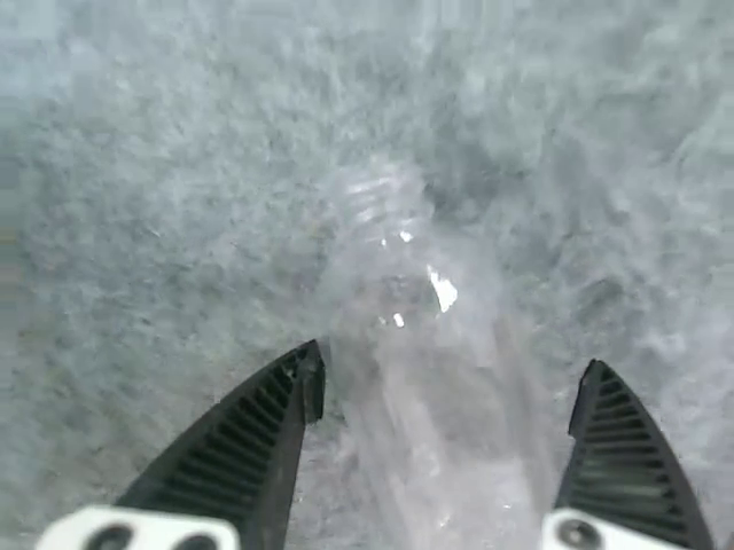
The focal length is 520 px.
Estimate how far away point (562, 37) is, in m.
0.129
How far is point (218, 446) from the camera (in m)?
0.095
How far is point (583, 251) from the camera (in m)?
0.143
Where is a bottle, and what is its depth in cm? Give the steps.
Pixel: (434, 398)
Edge pixels: (338, 393), (496, 341)
Apparent size = sqrt((496 - 338)^2 + (393 - 341)^2) = 166 px
Real size: about 4.7 cm
Depth = focal length * real size / apparent size = 520 * 4.7 / 166 = 14.7 cm
